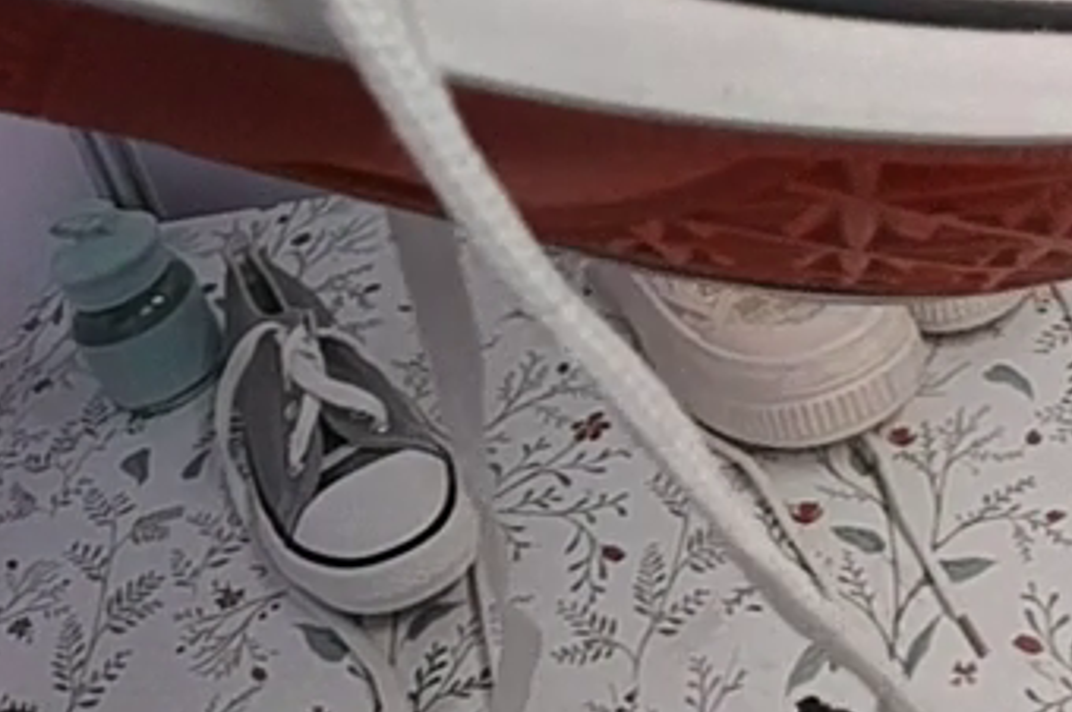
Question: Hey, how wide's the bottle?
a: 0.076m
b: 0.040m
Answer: a

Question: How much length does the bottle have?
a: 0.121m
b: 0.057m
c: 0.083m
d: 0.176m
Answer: a

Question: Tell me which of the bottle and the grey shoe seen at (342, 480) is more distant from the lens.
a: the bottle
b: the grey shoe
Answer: a

